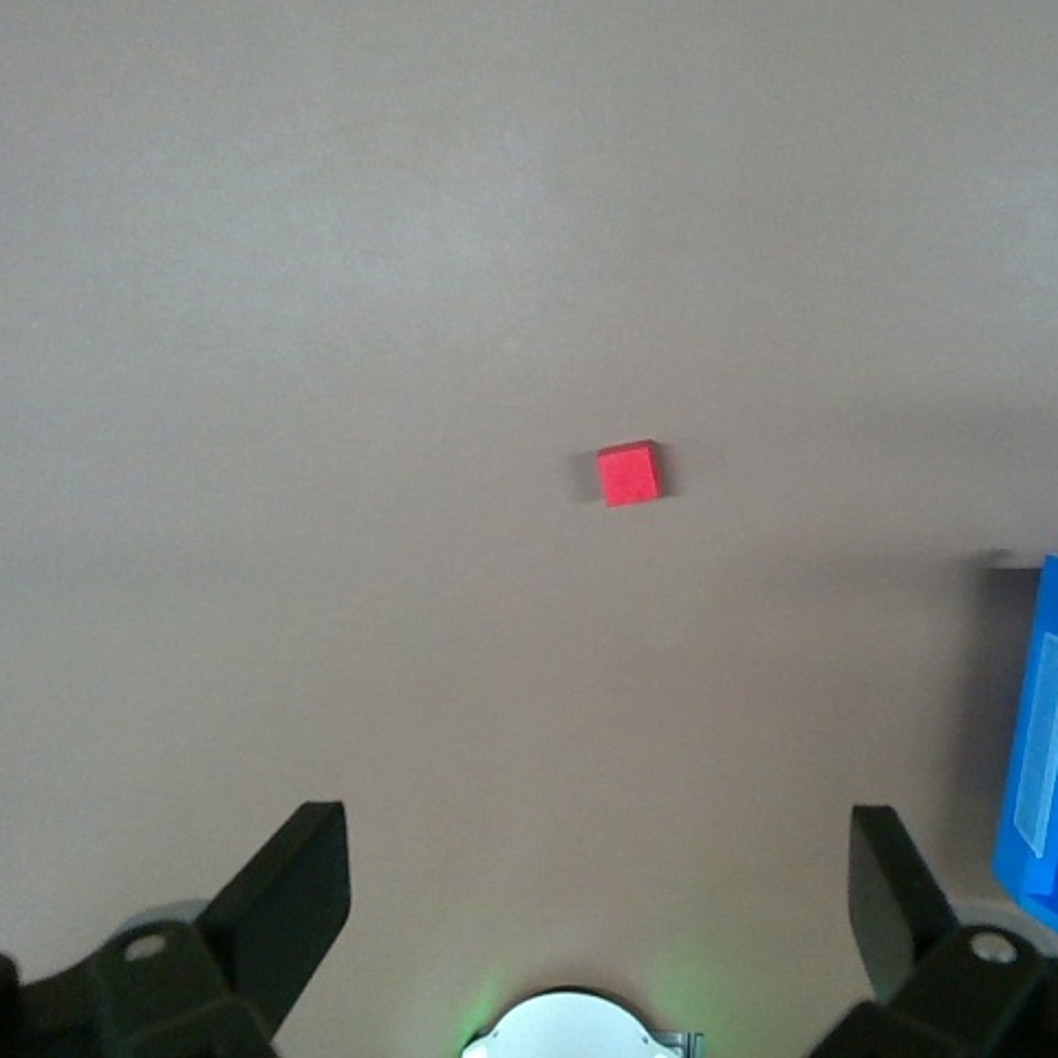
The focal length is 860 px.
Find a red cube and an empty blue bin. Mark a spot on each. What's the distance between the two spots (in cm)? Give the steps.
Red cube: at (629, 472), depth ≈ 55.7 cm
Empty blue bin: at (1039, 752), depth ≈ 55.8 cm
Gap in the image plane ≈ 32.6 cm
Depth gap = 55.8 − 55.7 = 0.1 cm
Total distance = √(gap in the image plane² + depth gap²) = √(32.6² + 0.1²) = 32.6 cm
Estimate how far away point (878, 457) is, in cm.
55.6
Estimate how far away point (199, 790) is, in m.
0.647
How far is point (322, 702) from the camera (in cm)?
62.2
